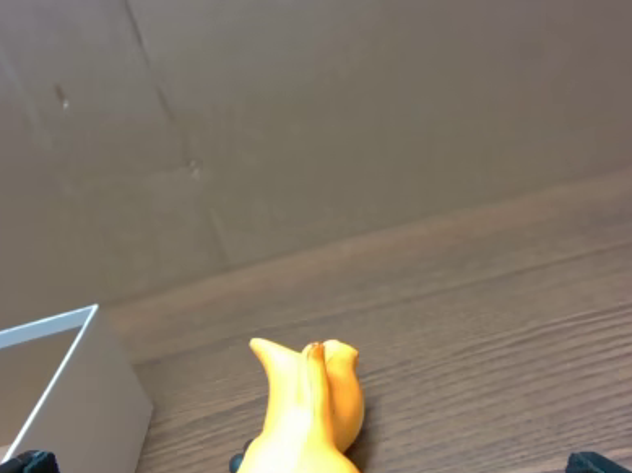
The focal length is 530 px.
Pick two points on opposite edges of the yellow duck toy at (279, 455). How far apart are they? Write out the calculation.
True span ≈ 5.7 cm
Edge pixels: (234, 455), (343, 455)
Span in the image = 343 - 234 = 109 px
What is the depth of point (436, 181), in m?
0.598
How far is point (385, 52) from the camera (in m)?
0.533
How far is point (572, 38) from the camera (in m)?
0.534
